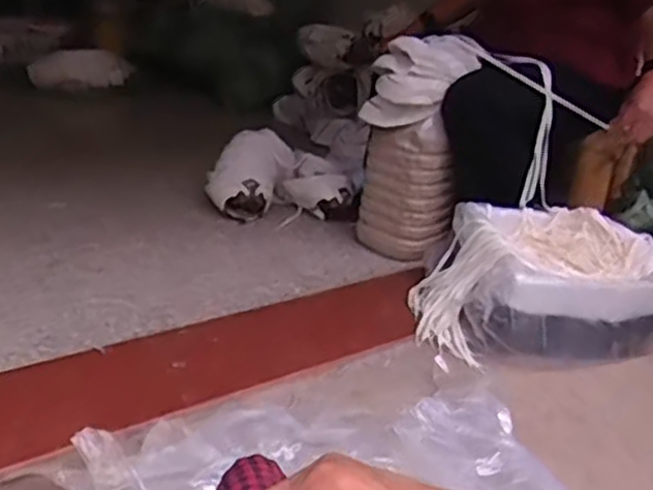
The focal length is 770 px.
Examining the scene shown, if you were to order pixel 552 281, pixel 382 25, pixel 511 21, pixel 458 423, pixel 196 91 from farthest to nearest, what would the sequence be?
pixel 196 91, pixel 382 25, pixel 511 21, pixel 552 281, pixel 458 423

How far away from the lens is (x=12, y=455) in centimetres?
97.5

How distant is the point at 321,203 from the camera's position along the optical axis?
5.561ft

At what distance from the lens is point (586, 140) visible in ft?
4.768

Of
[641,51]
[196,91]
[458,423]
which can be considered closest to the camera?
[458,423]

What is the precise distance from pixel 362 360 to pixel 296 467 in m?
0.274

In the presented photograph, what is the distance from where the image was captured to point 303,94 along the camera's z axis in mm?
2446

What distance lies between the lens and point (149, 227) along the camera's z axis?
1610 mm

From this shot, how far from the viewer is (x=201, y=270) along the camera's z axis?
4.756 ft

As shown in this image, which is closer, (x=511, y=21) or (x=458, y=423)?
(x=458, y=423)

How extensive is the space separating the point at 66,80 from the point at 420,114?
4.949ft

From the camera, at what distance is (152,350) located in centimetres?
117.6

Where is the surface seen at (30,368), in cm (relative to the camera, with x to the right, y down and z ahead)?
(-42.9, 17.9, 112.1)

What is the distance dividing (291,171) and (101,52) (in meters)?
1.052

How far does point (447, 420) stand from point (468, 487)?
0.105 m

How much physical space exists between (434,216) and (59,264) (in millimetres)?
718

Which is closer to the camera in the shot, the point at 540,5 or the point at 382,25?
the point at 540,5

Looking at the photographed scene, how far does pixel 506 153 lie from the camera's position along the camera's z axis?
1.475 m

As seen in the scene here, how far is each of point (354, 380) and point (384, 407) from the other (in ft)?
0.235

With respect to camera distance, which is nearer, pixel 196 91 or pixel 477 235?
pixel 477 235

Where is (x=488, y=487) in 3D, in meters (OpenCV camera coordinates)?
(0.221, 0.332, 1.042)

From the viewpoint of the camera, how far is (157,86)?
266.5cm

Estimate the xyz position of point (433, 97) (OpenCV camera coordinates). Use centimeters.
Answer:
(20.2, -27.8, 143.8)
